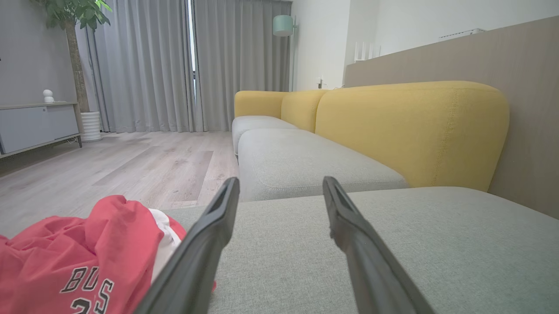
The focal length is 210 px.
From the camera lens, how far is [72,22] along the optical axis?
2209 mm

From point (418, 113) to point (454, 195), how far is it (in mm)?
378

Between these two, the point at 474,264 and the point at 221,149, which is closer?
the point at 474,264

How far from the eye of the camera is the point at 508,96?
0.731m

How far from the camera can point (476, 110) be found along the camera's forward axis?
0.668 m

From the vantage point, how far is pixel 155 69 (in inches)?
122.01

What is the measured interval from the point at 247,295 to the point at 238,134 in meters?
1.630

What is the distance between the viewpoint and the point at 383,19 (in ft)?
5.664

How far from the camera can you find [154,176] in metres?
1.566

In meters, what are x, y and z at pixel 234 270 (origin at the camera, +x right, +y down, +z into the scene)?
(-0.056, 0.129, 0.265)

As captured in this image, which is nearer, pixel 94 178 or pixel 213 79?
pixel 94 178

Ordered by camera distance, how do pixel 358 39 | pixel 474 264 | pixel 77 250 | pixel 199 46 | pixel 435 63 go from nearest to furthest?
pixel 77 250 → pixel 474 264 → pixel 435 63 → pixel 358 39 → pixel 199 46

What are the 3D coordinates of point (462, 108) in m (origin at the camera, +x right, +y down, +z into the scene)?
(0.588, -0.188, 0.667)

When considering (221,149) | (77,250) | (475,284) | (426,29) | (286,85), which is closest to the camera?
(77,250)

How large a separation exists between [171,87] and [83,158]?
5.664 ft

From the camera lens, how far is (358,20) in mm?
1753

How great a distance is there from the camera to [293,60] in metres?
3.273

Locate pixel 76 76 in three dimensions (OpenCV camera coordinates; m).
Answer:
(-2.348, -1.044, 2.348)

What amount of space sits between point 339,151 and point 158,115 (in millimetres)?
3238

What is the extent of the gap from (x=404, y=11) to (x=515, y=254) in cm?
184.4

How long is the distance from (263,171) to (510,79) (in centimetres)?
95.5

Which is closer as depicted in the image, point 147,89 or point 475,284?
point 475,284

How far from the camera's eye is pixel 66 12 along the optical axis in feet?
7.023
